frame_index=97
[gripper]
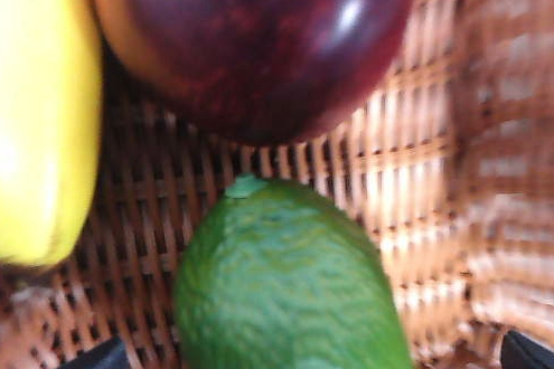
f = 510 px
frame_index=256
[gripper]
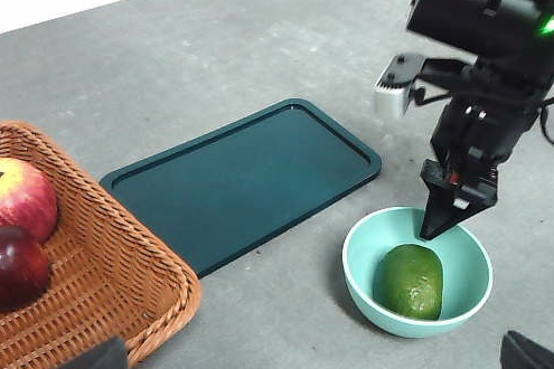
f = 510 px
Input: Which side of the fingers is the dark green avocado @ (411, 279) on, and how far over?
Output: right 3.0 inches
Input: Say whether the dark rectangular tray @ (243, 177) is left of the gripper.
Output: yes
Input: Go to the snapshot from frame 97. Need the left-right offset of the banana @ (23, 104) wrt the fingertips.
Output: left 2.4 inches
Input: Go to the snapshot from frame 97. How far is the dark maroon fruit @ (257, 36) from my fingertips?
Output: ~2.8 inches
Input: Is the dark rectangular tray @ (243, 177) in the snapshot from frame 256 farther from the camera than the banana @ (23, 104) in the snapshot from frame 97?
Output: yes
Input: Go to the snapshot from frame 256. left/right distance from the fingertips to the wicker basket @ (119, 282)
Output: left 6.5 inches
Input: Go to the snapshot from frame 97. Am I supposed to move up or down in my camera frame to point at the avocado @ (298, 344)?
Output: up
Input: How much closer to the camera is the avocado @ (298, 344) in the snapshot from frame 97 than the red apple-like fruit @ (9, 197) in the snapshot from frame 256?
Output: 12.0 inches
